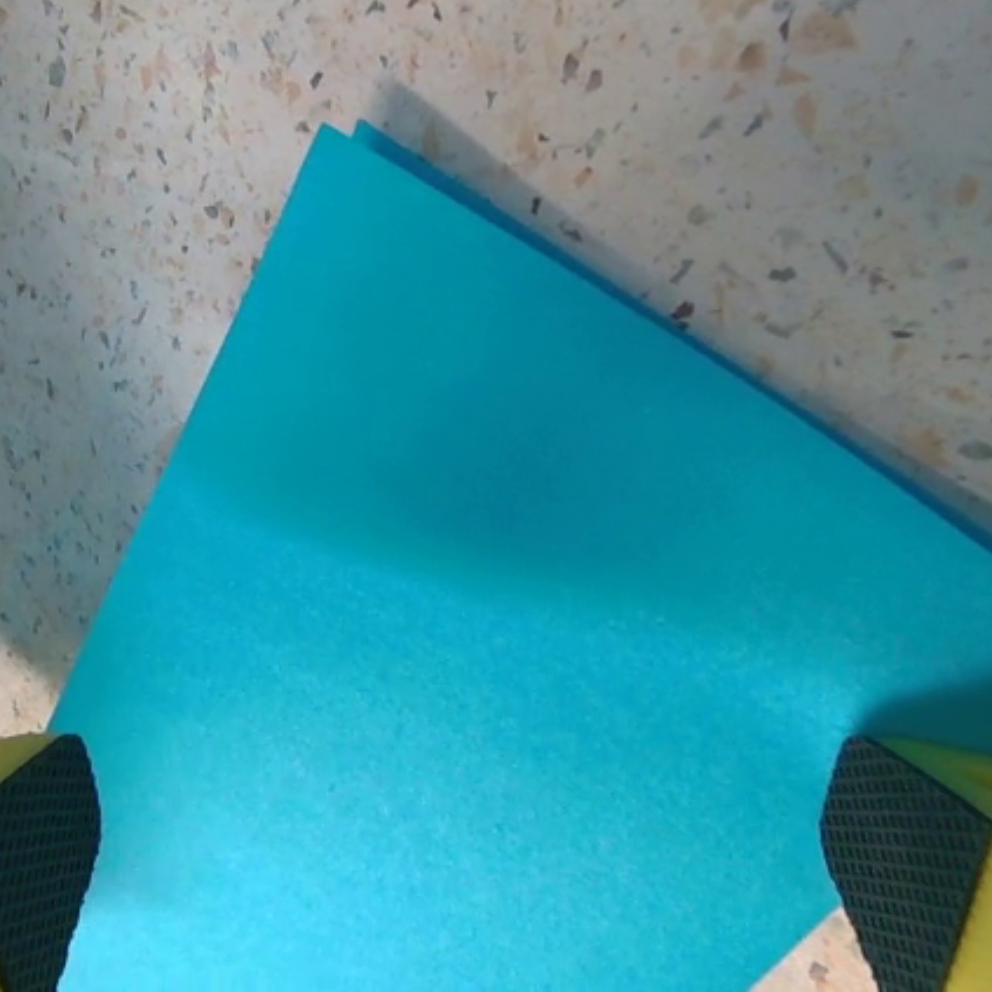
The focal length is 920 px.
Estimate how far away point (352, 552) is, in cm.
11.8
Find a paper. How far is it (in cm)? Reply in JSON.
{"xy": [592, 688], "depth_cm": 10.4}
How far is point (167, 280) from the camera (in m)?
0.141
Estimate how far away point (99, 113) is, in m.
0.143
